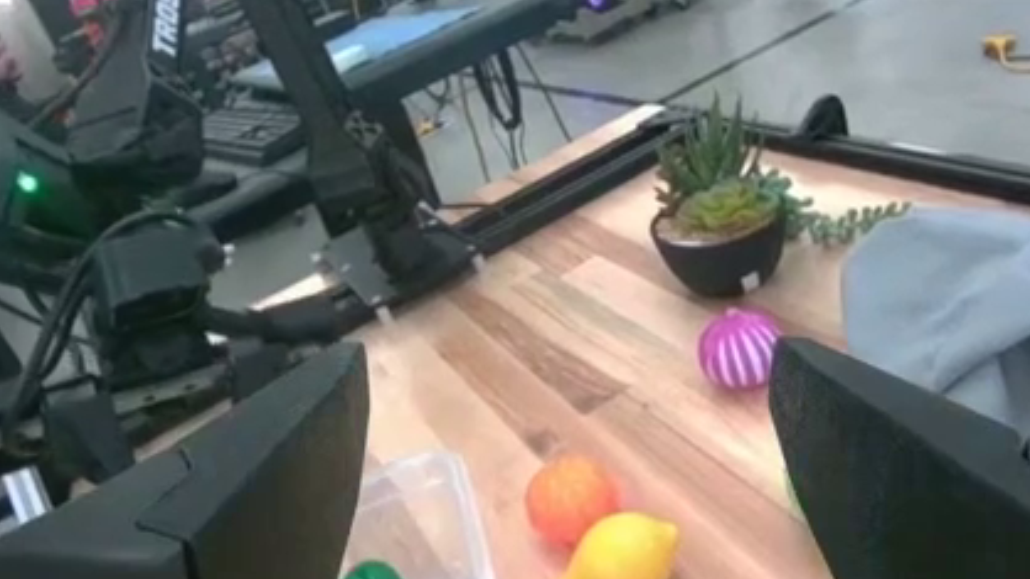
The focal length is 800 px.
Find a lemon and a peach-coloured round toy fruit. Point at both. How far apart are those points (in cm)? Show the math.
Lemon: at (622, 562), depth ≈ 38.9 cm
Peach-coloured round toy fruit: at (572, 493), depth ≈ 44.1 cm
Offset across the image ≈ 2.5 cm
Depth offset = 44.1 − 38.9 = 5.2 cm
Total distance = √(offset across the image² + depth offset²) = √(2.5² + 5.2²) = 5.8 cm
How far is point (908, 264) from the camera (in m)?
0.495
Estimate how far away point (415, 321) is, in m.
0.753
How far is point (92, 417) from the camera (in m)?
0.376
